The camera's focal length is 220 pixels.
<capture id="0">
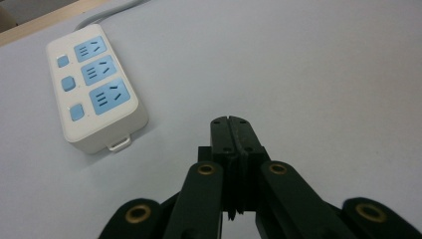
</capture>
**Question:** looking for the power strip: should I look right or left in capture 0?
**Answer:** Left

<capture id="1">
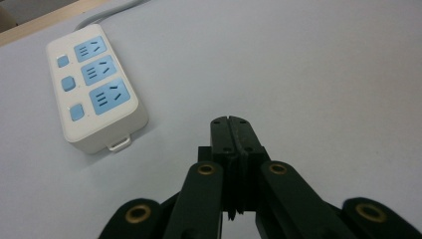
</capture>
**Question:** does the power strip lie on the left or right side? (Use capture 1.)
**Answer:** Left

